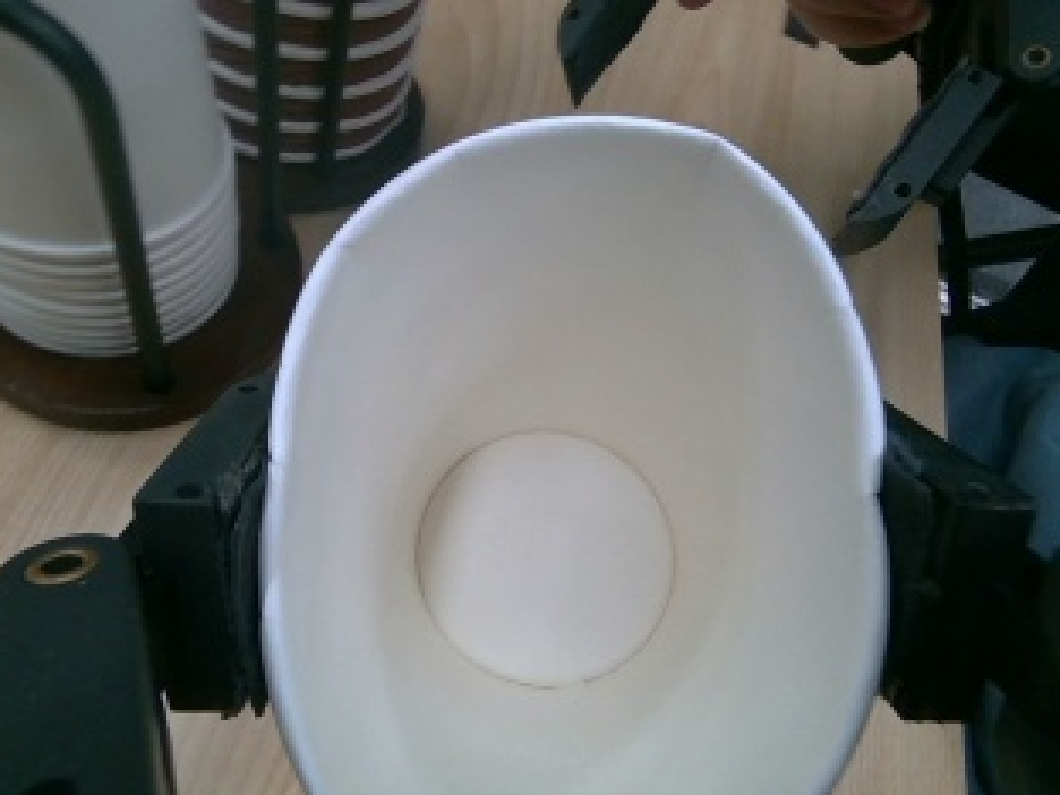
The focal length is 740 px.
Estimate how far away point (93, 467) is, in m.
0.21
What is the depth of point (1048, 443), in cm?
27.5
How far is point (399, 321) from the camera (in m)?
0.09
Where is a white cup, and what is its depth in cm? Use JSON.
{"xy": [562, 511], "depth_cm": 13.4}
